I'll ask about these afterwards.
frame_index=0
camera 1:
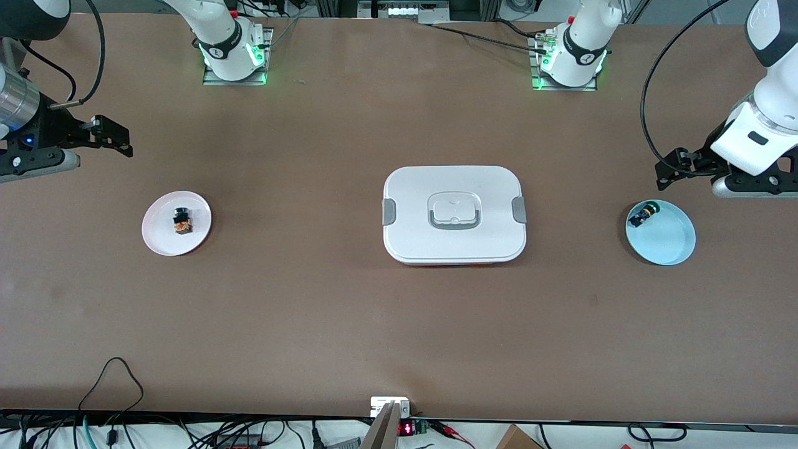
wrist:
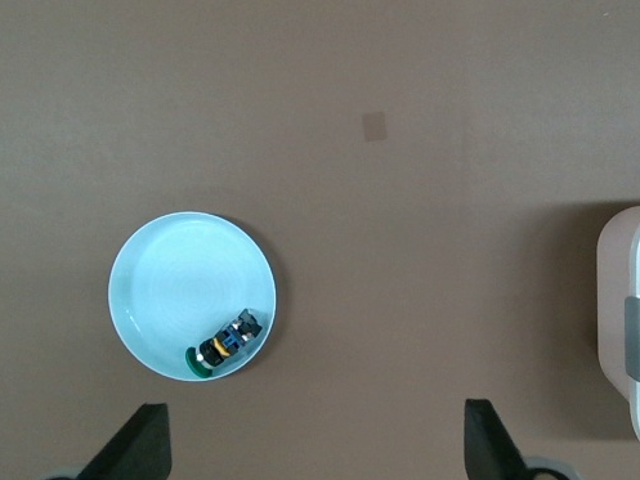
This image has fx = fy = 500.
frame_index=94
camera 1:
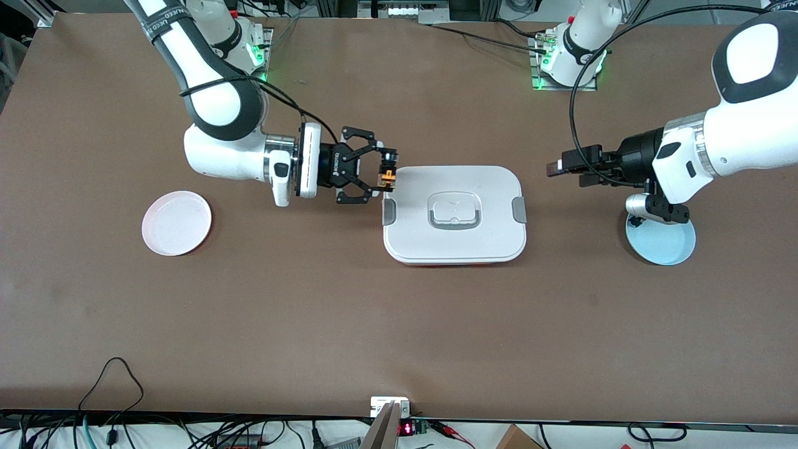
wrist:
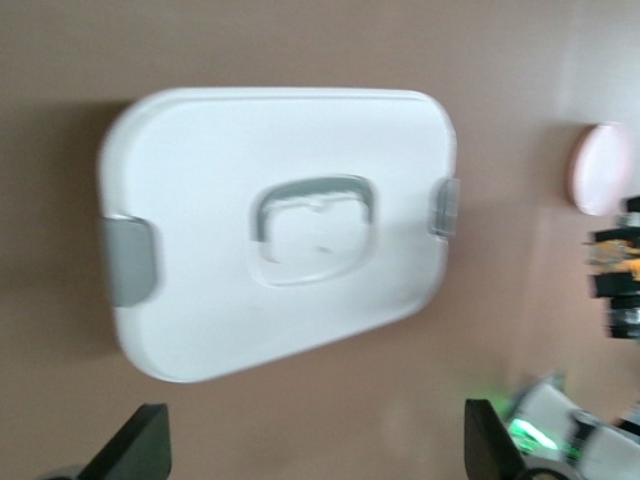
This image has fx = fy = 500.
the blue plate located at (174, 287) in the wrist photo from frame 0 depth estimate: 56 centimeters
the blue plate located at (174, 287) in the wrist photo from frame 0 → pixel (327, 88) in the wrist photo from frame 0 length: 28 centimeters
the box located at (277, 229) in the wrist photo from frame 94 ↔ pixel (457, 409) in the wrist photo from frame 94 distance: 65 centimeters
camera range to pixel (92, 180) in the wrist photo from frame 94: 48 centimeters
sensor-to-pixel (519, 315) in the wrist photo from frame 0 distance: 52 centimeters
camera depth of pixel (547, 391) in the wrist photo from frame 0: 52 centimeters
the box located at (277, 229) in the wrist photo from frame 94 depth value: 43 centimeters
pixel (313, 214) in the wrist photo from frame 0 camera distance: 54 centimeters
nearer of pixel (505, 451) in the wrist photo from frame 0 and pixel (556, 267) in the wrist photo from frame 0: Pixel (505, 451) in the wrist photo from frame 0
